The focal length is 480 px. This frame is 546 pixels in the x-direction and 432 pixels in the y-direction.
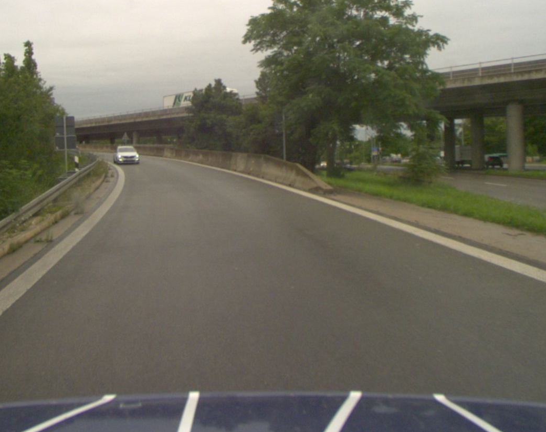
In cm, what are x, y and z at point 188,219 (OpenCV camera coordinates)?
(-202, 8, 1099)

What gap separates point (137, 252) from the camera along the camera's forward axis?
25.5 feet

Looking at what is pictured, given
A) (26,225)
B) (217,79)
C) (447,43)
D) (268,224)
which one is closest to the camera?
(26,225)

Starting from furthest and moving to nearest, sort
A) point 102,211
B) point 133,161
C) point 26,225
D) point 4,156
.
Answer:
point 133,161, point 4,156, point 102,211, point 26,225

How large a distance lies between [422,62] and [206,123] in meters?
24.6

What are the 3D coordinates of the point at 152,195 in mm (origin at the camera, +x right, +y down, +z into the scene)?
(-4242, -689, 16037)

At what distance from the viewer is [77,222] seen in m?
10.8

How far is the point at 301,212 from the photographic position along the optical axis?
38.8 ft

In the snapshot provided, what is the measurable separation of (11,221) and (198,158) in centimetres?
2846

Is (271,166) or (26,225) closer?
(26,225)

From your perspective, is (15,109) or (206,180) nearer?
(15,109)

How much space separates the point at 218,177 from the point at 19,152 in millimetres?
10007

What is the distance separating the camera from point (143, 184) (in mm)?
20098

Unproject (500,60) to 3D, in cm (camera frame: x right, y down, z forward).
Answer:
(1743, -1236, 3972)

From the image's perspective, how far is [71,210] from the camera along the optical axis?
1140 cm

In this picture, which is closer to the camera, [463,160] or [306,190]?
[306,190]

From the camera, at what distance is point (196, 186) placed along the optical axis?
18.7 m

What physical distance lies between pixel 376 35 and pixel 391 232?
1371cm

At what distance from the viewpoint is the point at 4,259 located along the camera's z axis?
22.8 ft

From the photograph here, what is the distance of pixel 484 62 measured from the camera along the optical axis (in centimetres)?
4045

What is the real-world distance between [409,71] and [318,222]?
12010 mm

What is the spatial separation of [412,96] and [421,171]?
628 centimetres

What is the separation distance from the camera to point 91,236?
362 inches
